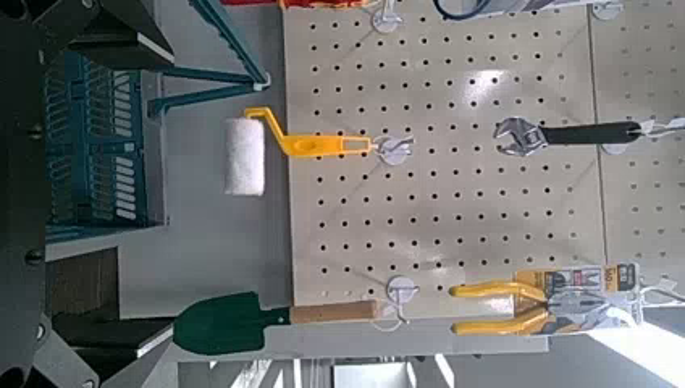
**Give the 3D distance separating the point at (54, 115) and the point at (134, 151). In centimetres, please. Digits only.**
9.6

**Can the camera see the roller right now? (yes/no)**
yes

